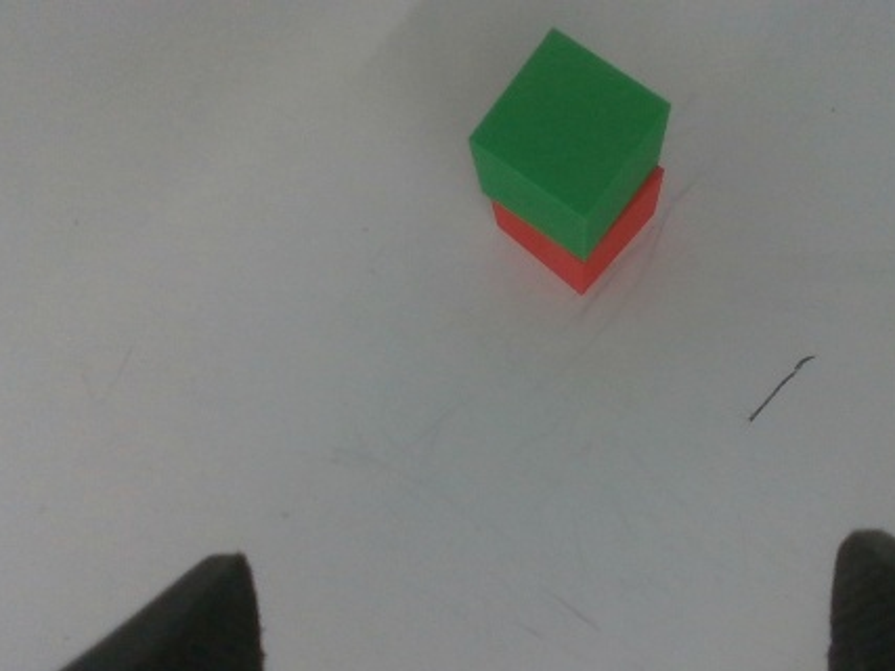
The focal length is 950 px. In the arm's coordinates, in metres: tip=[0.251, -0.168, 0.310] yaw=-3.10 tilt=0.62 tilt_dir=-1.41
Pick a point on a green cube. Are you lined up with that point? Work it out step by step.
Green cube: at (569, 135)
Spot straight below the gripper: (604, 607)
Gap right in the picture: about 0.000 m
Gap up in the picture: about 0.150 m
Picture right, in the arm's axes = (cos(yaw), sin(yaw)) = (cos(-3.10), sin(-3.10)) = (-0.999, -0.042)
Picture up, in the arm's axes = (-sin(yaw), cos(yaw)) = (0.042, -0.999)
Move = gap right * picture right + gap up * picture up = 0.000 * (-0.999, -0.042) + 0.150 * (0.042, -0.999) = (0.006, -0.150) m
New position = tip + move = (0.251, -0.168) + (0.006, -0.150) = (0.257, -0.318) m
Length of the move = sqrt(0.006^2 + (-0.150)^2) = 0.150 m
Lined up (within 0.02 m)? 0.150 >= 0.02, so no
